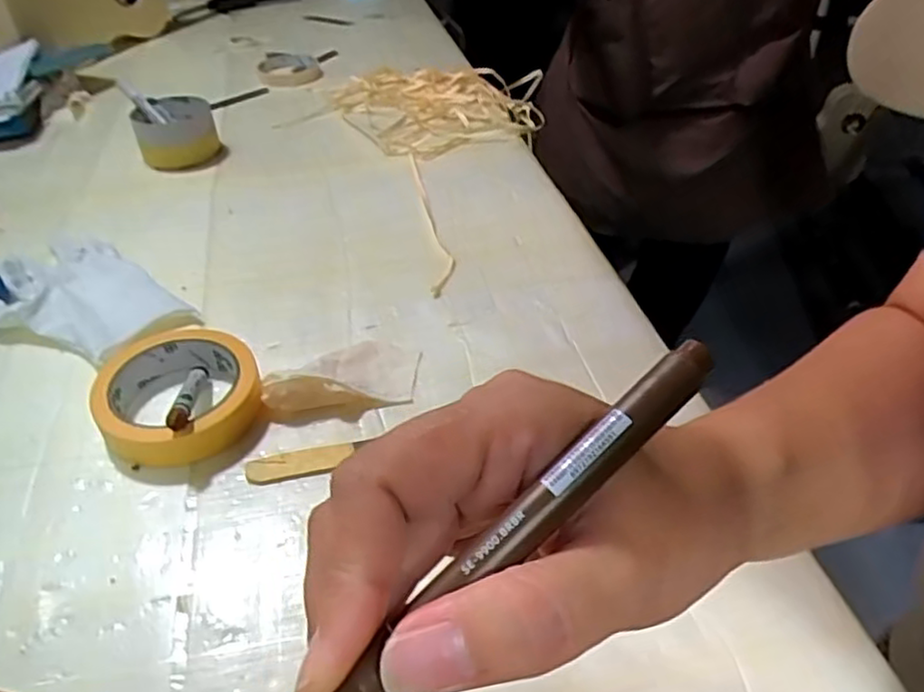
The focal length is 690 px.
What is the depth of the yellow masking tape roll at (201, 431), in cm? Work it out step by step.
Edges: (89, 396), (261, 396)
Physical span: about 11.2 cm
Apparent span = 261 - 89 = 172 px
Depth = focal length * physical span / apparent span = 690 * 11.2 / 172 = 44.9 cm
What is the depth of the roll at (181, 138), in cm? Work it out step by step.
Edges: (134, 133), (218, 133)
Physical span: about 9.0 cm
Apparent span = 218 - 134 = 84 px
Depth = focal length * physical span / apparent span = 690 * 9.0 / 84 = 73.9 cm
